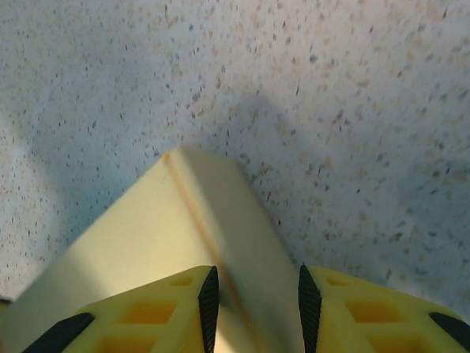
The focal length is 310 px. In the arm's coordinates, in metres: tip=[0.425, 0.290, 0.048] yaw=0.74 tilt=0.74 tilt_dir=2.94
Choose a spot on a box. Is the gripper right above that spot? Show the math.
Box: at (197, 225)
Where the gripper would land: (272, 274)
Offset right in the picture ≈ -0.021 m
Offset up in the picture ≈ 0.015 m
Picture right, in the arm's axes = (cos(yaw), sin(yaw)) = (cos(0.74), sin(0.74)) = (0.738, 0.674)
Picture up, in the arm's axes = (-sin(yaw), cos(yaw)) = (-0.674, 0.738)
Move = offset right × picture right + offset up × picture up = -0.021 × (0.738, 0.674) + 0.015 × (-0.674, 0.738) = (-0.026, -0.003) m
Goal = tip + move = (0.425, 0.290) + (-0.026, -0.003) = (0.399, 0.287) m
Distance to move = √((-0.026)² + (-0.003)²) = 0.026 m
Lined up (within 0.02 m)? 0.026 ≥ 0.02, so no
